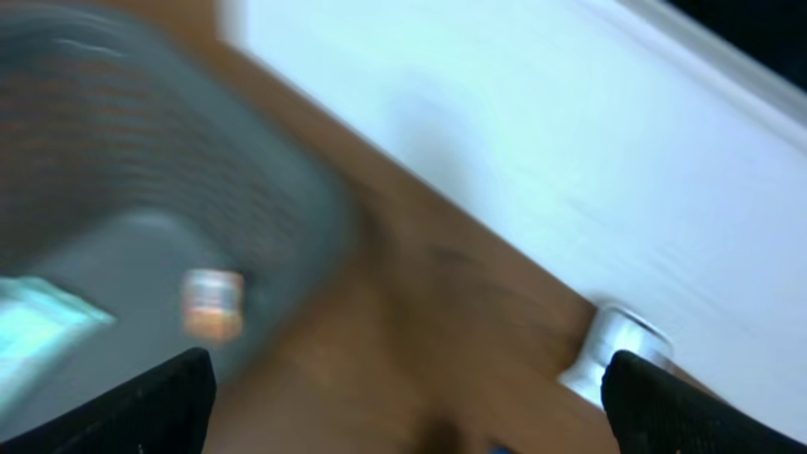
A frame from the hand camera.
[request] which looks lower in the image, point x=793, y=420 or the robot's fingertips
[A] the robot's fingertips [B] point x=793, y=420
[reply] [B] point x=793, y=420
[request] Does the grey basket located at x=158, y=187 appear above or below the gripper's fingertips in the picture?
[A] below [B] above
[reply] [B] above
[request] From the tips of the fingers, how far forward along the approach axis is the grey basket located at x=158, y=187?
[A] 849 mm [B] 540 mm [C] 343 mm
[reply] [C] 343 mm
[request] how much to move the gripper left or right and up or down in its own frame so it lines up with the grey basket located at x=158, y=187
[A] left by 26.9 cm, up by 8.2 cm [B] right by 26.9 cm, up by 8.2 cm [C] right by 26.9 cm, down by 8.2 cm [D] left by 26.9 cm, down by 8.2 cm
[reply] [D] left by 26.9 cm, down by 8.2 cm
